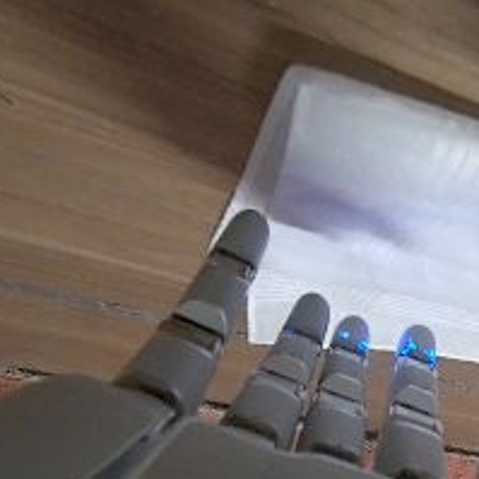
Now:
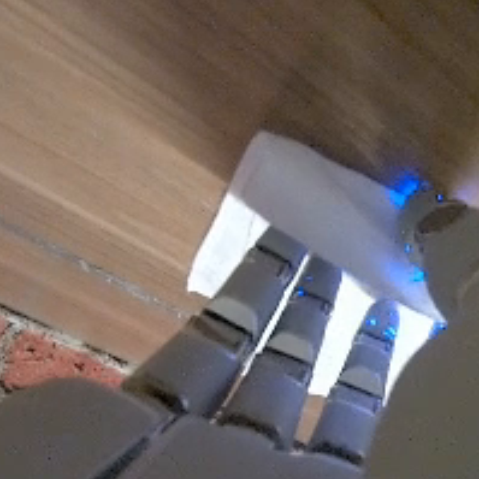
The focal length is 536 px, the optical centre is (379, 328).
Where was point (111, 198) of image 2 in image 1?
[125, 236]
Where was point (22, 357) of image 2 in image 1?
hidden
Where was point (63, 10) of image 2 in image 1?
[77, 94]
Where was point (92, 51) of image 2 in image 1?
[103, 119]
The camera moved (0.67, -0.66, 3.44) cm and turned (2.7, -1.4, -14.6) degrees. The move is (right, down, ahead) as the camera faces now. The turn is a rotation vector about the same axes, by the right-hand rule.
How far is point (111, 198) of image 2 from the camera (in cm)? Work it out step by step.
In image 1: (125, 236)
Lens distortion: small, but non-square pixels can throw off triangulation
Depth by eye ~ 18.6 cm
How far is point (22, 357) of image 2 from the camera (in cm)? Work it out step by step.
In image 1: hidden, so can't triangulate
Depth by eye ~ 50.7 cm
